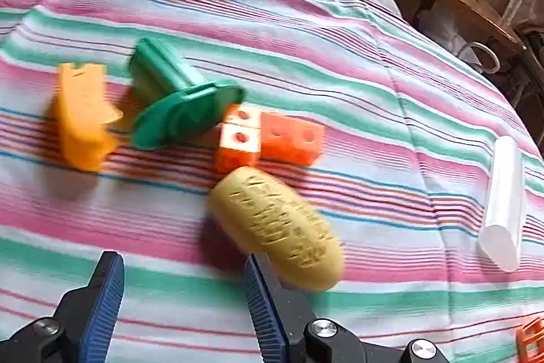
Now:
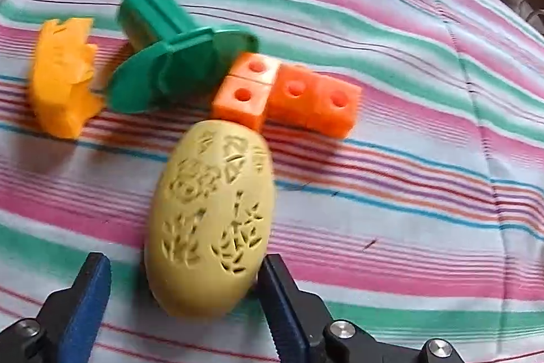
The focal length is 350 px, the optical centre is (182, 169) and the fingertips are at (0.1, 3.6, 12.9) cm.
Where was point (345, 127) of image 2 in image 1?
[313, 158]
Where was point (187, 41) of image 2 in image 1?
[196, 93]
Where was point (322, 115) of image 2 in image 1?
[296, 149]
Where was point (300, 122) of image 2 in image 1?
[277, 156]
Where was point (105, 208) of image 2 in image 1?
[133, 229]
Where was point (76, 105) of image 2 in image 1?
[105, 143]
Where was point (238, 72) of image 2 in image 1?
[231, 119]
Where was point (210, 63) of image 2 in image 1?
[207, 110]
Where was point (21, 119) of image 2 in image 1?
[42, 153]
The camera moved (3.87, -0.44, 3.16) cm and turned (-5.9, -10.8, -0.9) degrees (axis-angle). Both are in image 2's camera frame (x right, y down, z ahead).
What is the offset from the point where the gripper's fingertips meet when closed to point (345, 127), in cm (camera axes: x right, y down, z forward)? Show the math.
Same point in image 1: (313, 158)
Lens distortion: too large to triangulate
Depth: about 14.1 cm
Right of the camera: about 7.1 cm
Down from the camera: about -1.8 cm
From the fingertips = (right, down, depth) - fingertips = (7.1, -1.8, 14.1) - (0.1, 3.6, 12.9) = (7.0, -5.4, 1.2) cm
Between the fingers? no
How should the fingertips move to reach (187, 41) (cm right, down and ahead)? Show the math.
Same point in image 1: (196, 93)
Lens distortion: small
Without the rotation = (196, 93) rotated by (5.9, 10.8, 0.9) degrees = (266, 52)
Parallax in x = 266 - 187 = 79 px
Pixels from centre = 266 - 182 = 84 px
Depth = (focal length * move right - pixels from centre * move ahead) / parallax = (350 * 3.87 - 84 * 3.16) / 79 = (1354.5 - 265.44) / 79 = 1089.06 / 79 = 13.8 cm
Right of the camera: about 0.2 cm
Down from the camera: about -5.2 cm
From the fingertips = (right, down, depth) - fingertips = (0.2, -5.2, 13.8) - (0.1, 3.6, 12.9) = (0.1, -8.8, 0.9) cm
Between the fingers? no
